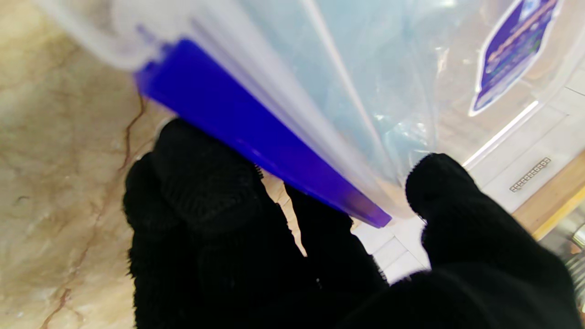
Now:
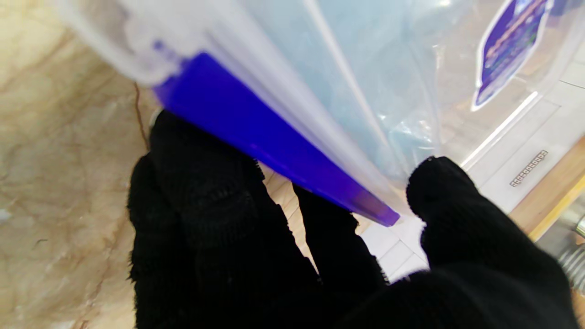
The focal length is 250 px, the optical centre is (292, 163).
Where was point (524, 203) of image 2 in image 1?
[523, 208]
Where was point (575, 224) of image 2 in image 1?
[571, 233]
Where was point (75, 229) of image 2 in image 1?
[60, 189]
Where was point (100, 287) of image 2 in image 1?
[85, 255]
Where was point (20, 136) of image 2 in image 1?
[3, 77]
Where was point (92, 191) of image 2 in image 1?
[80, 149]
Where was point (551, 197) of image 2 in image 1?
[550, 205]
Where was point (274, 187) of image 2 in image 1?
hidden
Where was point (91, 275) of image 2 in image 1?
[75, 241]
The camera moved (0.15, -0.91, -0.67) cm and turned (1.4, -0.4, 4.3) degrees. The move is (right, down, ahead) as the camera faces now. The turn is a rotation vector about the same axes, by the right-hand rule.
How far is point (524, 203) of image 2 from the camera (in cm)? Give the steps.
Match in image 1: (523, 208)
Lens distortion: small
Corrected for the turn = (523, 208) rotated by (-1.4, 0.4, -4.3) degrees = (530, 197)
Disparity in x = 530 - 524 = 6 px, too small to triangulate
Estimated depth ≈ 36.5 cm
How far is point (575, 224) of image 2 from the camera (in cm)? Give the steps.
Match in image 1: (571, 233)
Lens distortion: too large to triangulate
Estimated depth ≈ 32.7 cm
